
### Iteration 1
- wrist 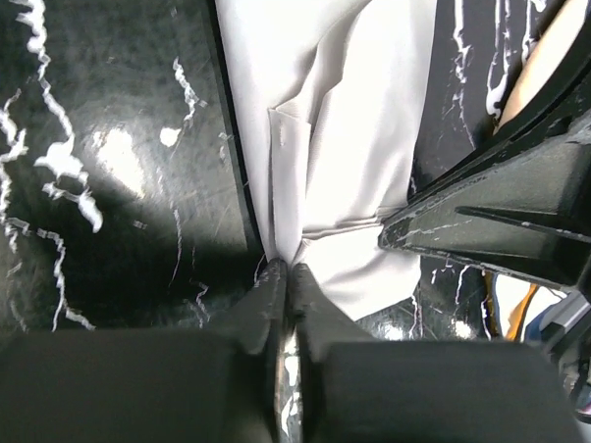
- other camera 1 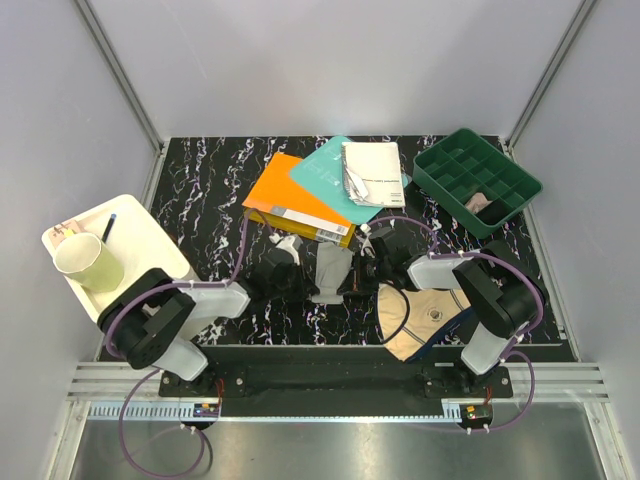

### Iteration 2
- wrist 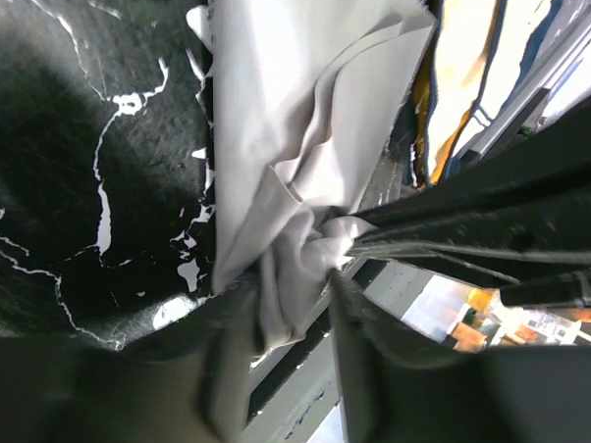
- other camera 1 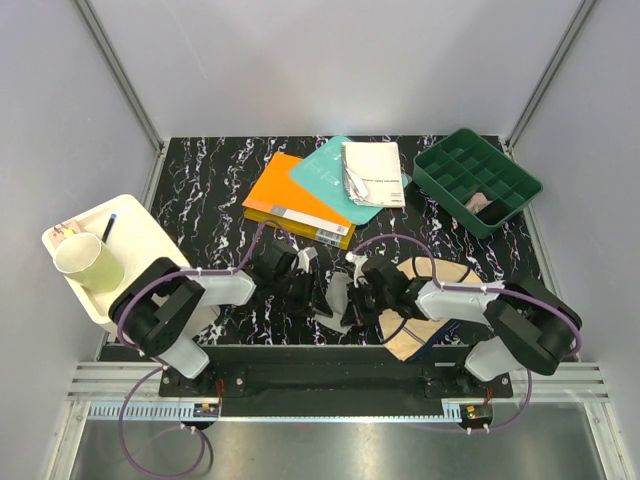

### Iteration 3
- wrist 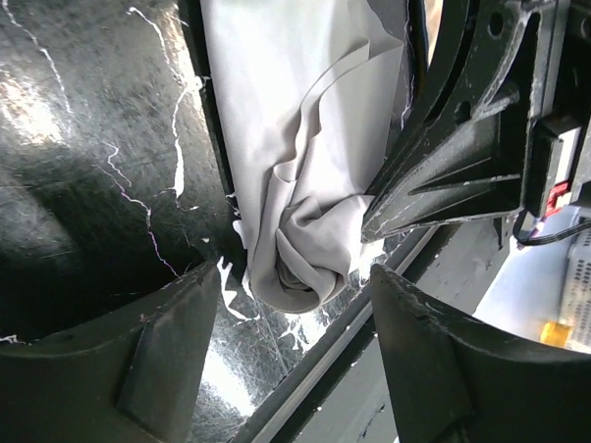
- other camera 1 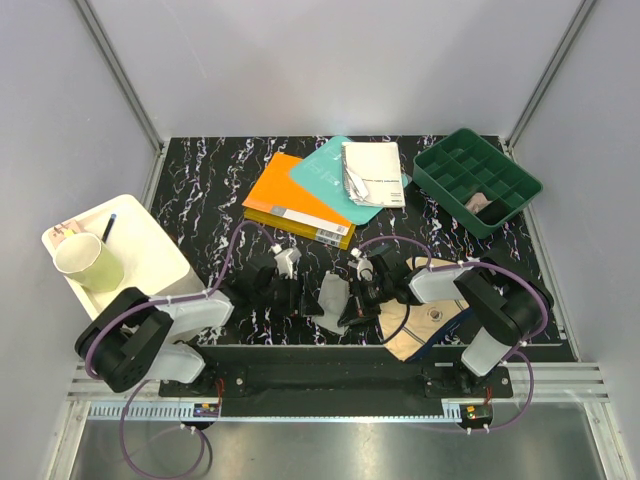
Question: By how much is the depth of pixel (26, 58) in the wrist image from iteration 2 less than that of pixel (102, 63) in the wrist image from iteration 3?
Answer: 4.0 cm

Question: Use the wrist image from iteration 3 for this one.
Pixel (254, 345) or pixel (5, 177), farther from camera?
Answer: pixel (254, 345)

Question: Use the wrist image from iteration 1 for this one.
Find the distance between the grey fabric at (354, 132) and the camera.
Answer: approximately 15.5 cm

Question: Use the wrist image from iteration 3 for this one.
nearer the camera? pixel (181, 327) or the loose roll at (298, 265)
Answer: pixel (181, 327)

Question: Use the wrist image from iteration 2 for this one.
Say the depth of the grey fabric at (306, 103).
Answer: approximately 13.4 cm

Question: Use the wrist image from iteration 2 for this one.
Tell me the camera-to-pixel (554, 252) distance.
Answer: approximately 11.6 cm

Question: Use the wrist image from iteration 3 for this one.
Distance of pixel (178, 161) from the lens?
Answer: approximately 13.3 cm

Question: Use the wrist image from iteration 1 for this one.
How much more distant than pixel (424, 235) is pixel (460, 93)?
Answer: approximately 3.6 cm

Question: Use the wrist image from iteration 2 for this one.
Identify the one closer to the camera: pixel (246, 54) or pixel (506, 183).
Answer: pixel (246, 54)

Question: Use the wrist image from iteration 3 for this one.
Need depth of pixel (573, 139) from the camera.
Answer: approximately 14.7 cm

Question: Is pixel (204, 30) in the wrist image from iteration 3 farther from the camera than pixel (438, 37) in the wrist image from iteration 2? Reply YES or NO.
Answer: NO

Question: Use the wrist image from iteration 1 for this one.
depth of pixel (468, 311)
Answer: approximately 24.6 cm

